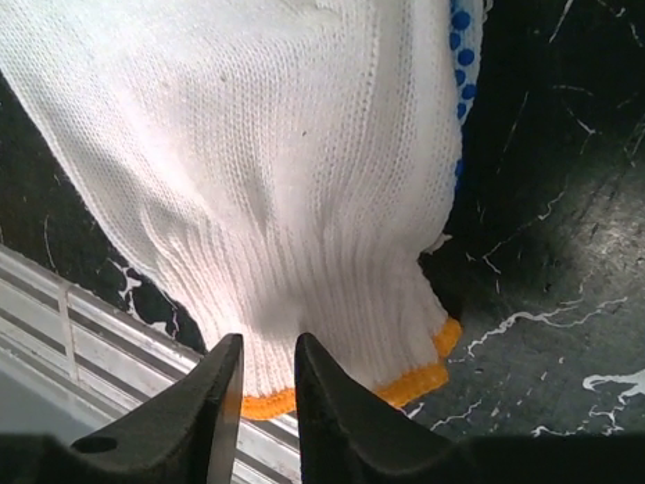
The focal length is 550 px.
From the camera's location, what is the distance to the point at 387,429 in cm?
8.1

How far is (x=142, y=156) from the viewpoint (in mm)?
147

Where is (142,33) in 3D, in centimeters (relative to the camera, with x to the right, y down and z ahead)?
(-4.1, -4.8, 12.4)

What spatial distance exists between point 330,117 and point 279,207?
27 mm

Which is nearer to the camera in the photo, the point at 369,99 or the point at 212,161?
the point at 369,99

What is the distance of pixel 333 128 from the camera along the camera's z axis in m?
0.115

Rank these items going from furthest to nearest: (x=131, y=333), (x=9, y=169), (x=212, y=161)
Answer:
(x=131, y=333)
(x=9, y=169)
(x=212, y=161)

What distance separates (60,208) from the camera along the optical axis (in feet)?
0.657

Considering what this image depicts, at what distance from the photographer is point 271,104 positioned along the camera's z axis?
4.69 inches

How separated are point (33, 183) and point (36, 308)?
7.4 cm

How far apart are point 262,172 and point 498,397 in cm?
9.7

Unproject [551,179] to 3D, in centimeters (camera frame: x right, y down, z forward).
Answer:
(5.1, -1.4, 12.7)

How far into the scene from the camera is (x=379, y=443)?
75 mm

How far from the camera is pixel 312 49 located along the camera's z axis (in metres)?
0.110

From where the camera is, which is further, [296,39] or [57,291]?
[57,291]

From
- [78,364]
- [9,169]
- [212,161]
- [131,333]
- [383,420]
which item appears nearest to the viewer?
[383,420]

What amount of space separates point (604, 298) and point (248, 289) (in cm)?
8.7

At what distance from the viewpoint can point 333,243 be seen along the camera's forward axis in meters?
0.130

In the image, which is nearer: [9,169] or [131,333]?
[9,169]

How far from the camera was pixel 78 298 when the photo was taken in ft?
0.736

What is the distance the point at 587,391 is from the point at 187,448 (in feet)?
0.393

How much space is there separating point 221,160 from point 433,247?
60mm

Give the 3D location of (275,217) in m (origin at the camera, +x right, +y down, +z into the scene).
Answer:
(-0.012, -0.006, 0.132)
